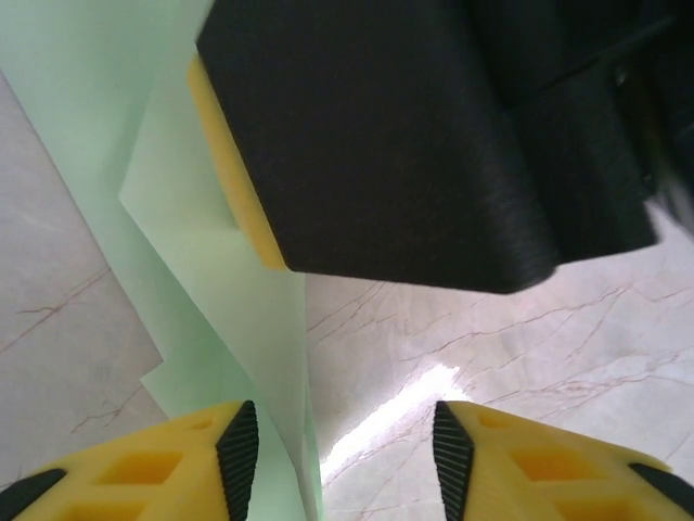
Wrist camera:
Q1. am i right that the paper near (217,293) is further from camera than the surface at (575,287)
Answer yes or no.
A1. No.

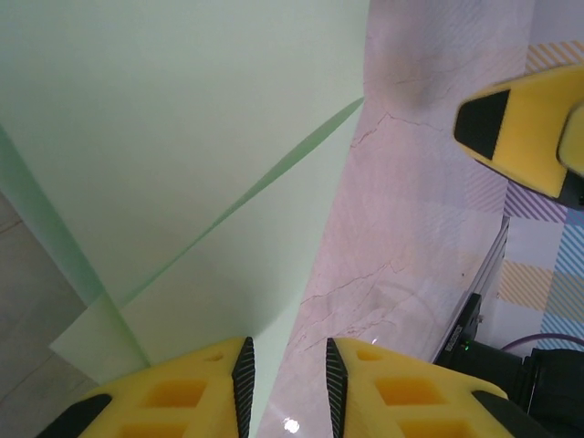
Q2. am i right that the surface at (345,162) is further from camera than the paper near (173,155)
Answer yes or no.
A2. Yes.

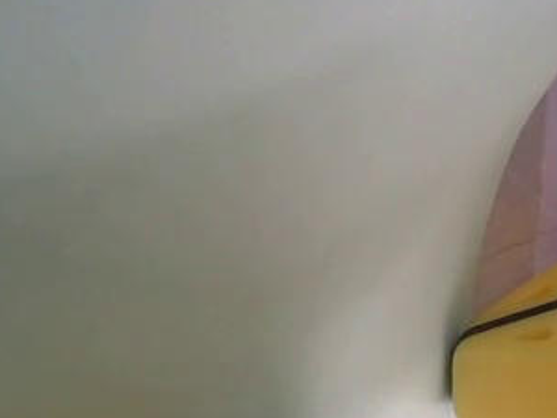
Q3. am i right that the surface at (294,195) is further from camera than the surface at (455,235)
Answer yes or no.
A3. No.

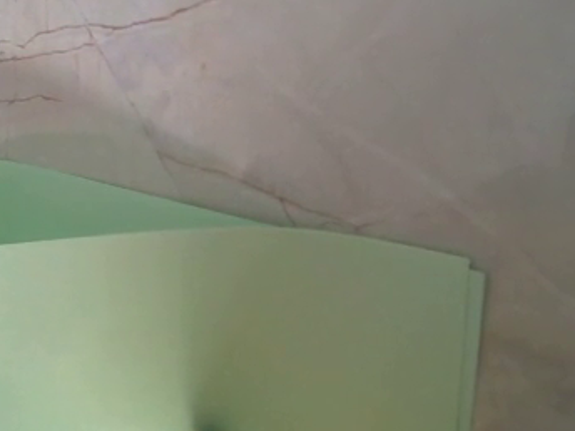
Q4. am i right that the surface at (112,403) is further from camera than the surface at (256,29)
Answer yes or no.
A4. Yes.

